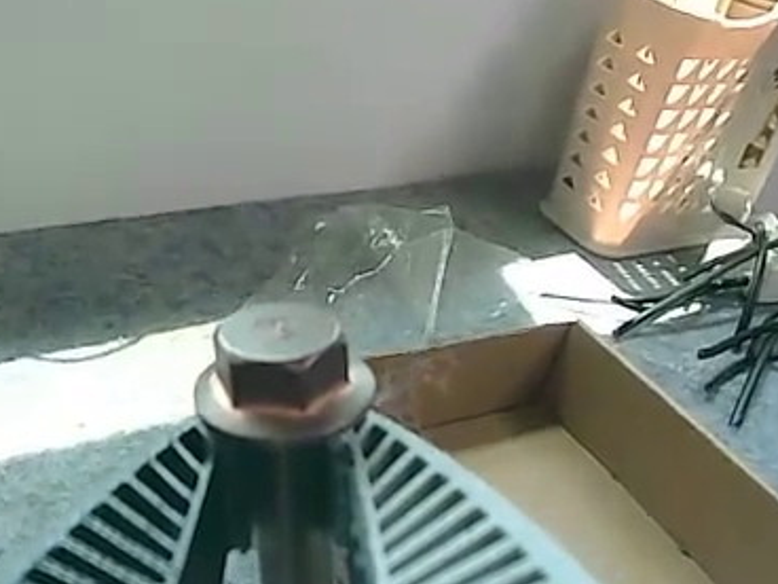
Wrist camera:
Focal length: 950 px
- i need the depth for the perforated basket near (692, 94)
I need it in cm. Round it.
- 58 cm
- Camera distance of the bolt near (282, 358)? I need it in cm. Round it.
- 11 cm
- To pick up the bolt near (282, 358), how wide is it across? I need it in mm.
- 15 mm
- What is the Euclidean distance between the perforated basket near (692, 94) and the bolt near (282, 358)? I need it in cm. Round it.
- 54 cm
